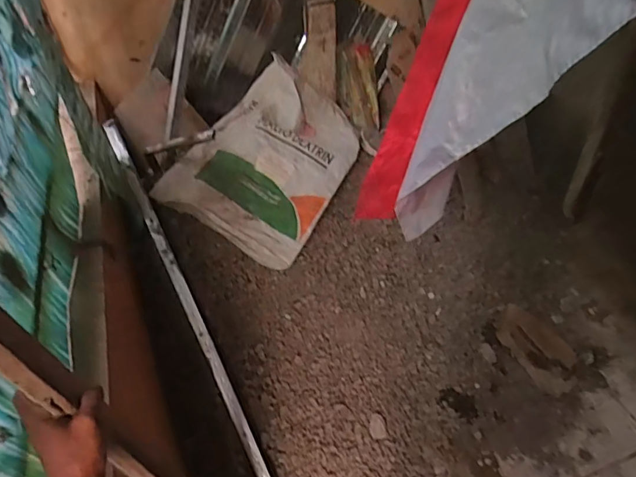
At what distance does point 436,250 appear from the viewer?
1774mm

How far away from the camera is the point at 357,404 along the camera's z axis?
4.721 feet

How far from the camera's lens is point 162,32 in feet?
5.434

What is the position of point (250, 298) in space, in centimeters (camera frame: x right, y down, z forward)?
(-20.9, 18.4, 141.6)

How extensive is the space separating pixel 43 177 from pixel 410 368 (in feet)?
3.958

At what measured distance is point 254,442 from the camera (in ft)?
4.121

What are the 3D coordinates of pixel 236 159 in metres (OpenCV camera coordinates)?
(-0.275, -0.266, 1.527)

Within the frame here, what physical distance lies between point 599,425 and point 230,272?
4.163 ft

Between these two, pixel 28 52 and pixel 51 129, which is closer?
pixel 28 52

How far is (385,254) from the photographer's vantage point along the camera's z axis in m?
1.730

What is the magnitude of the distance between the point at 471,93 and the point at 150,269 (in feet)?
3.338

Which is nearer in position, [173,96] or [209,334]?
[209,334]

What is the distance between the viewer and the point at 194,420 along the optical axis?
4.266 feet

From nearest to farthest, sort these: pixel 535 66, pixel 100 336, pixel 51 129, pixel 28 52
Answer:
1. pixel 535 66
2. pixel 100 336
3. pixel 28 52
4. pixel 51 129

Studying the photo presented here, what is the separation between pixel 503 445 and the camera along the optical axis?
1473mm

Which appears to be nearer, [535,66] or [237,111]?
[535,66]

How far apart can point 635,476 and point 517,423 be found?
326 mm

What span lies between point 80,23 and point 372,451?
5.684 ft

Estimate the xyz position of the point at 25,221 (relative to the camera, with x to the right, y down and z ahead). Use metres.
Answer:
(-0.559, -0.032, 0.858)

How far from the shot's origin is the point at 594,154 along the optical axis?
5.678 ft

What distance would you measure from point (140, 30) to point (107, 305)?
115.0cm

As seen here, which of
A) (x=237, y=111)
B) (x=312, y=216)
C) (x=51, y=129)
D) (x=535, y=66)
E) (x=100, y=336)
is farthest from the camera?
(x=237, y=111)

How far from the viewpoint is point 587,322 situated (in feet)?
5.697
